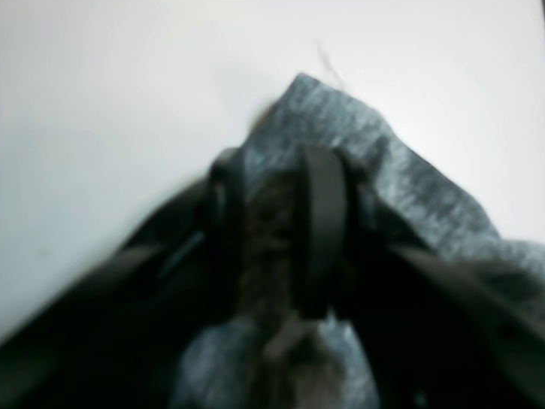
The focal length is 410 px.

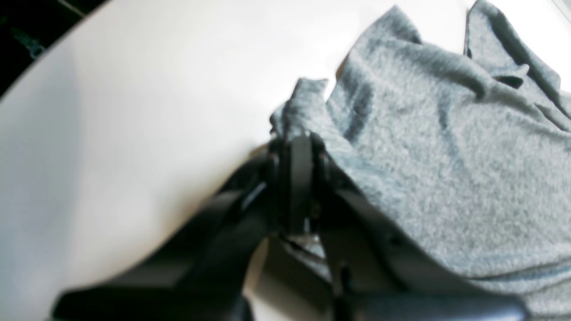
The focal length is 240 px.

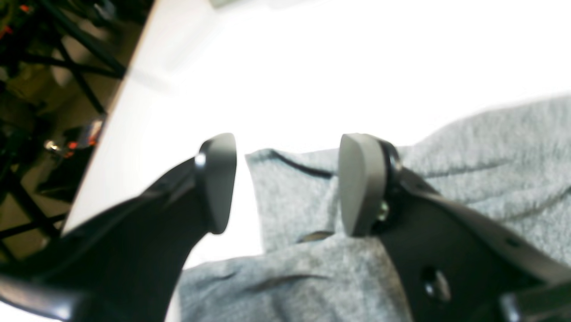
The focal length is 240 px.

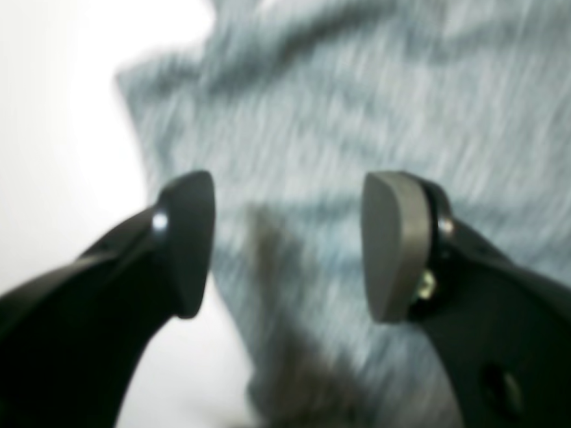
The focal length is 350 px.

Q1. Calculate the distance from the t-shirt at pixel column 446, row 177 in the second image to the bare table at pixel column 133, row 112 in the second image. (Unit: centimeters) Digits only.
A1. 26.8

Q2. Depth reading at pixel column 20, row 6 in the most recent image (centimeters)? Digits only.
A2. 23.6

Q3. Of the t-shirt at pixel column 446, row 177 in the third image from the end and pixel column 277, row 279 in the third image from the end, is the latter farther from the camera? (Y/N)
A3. N

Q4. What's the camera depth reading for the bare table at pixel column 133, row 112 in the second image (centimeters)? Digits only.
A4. 17.9

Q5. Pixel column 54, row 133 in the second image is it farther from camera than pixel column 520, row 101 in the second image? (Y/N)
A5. N

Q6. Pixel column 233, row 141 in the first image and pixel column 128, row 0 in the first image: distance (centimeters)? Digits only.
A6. 6.5

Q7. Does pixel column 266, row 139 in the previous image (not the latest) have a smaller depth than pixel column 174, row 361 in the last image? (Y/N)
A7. N

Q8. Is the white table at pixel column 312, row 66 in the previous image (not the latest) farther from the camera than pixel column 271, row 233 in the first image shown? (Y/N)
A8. Y

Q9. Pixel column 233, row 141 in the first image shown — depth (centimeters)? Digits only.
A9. 13.2

